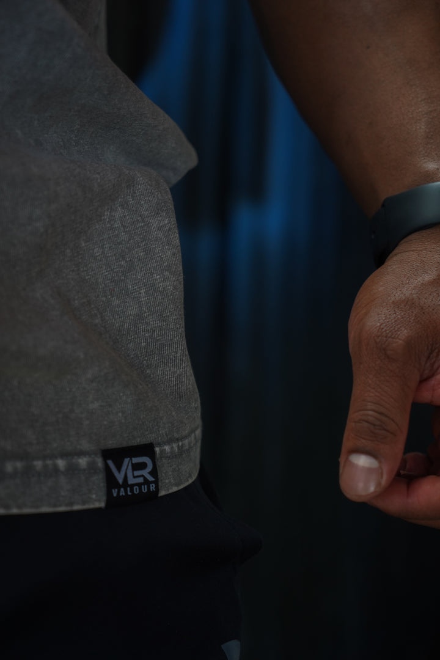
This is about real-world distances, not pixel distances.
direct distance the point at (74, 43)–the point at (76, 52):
0.4 centimetres
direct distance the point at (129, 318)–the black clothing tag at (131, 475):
6.9 centimetres
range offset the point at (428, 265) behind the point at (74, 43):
12.1 centimetres
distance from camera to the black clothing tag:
34.4 centimetres
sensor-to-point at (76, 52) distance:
35.3 centimetres
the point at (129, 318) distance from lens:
35.8 centimetres
